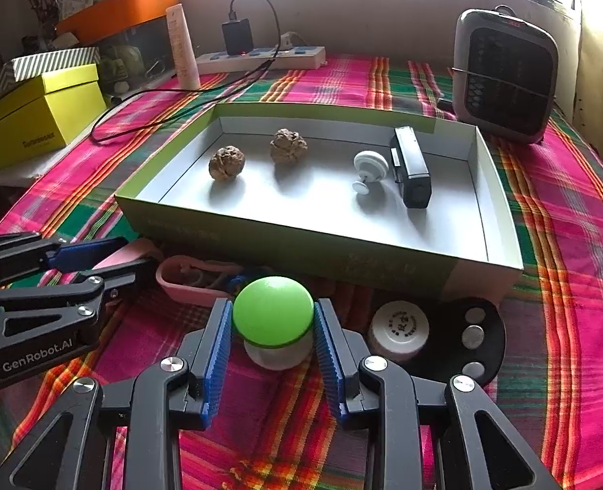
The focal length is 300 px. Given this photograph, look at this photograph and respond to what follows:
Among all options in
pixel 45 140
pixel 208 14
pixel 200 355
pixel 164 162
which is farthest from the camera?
pixel 208 14

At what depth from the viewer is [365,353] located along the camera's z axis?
8.8 centimetres

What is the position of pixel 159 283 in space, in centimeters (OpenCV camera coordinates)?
(-7.3, 2.1, 14.2)

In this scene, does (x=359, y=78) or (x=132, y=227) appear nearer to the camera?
(x=132, y=227)

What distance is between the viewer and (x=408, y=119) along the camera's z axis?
21.5 centimetres

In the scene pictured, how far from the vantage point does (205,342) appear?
8.9 centimetres

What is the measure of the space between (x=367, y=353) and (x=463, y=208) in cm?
14.8

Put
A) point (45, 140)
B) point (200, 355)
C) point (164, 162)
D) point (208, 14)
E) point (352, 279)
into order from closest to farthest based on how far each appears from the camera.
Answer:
point (200, 355) → point (352, 279) → point (164, 162) → point (45, 140) → point (208, 14)

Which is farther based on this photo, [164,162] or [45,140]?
[45,140]

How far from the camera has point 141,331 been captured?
5.59 inches

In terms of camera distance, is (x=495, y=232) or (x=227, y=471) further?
(x=495, y=232)

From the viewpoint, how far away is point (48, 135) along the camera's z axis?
0.313 metres

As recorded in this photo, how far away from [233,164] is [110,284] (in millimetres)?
121

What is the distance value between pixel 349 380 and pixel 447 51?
0.630 meters

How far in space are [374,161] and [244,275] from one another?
113 millimetres

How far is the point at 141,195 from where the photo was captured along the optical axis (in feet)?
0.618

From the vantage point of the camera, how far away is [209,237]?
16.2cm

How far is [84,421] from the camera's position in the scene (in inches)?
1.84

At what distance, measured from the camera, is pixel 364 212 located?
190 millimetres

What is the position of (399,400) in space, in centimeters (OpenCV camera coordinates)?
(2.6, 4.0, 6.7)

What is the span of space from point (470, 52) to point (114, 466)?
0.402m

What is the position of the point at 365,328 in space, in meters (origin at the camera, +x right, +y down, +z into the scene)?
(0.031, 0.041, 0.140)

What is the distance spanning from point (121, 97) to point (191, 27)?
0.811ft
